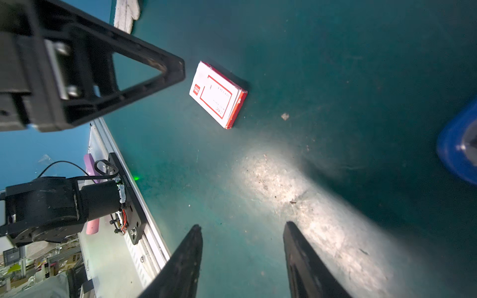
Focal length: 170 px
Fingers up or down in cam image for the box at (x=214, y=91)	up
the box sideways distance from gripper	left by 2.4 centimeters
fingertip approach offset of the box	11.4 centimeters
